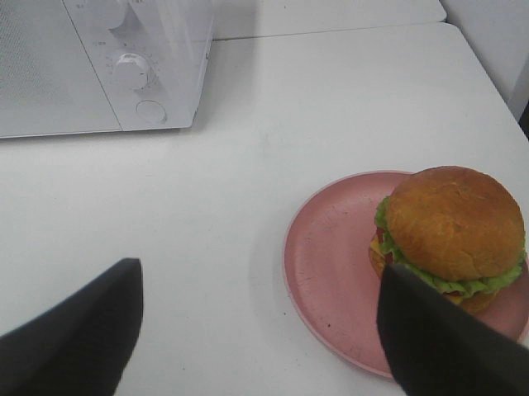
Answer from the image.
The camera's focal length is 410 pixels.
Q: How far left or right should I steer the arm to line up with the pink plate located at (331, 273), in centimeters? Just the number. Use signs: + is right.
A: 6.5
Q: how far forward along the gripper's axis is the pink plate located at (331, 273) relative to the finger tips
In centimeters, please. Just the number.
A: 22.2
